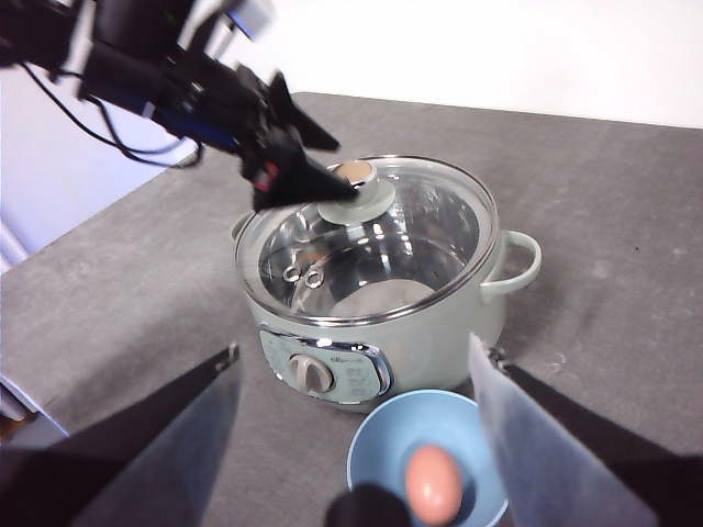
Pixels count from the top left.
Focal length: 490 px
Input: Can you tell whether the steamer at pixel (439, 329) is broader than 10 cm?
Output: yes
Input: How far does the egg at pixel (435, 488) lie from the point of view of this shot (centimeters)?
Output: about 36.0 cm
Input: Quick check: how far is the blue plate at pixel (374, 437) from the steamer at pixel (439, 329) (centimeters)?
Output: about 10.1 cm
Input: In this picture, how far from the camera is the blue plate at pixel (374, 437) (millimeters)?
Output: about 393 mm
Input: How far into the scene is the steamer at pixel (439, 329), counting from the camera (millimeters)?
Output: about 384 mm
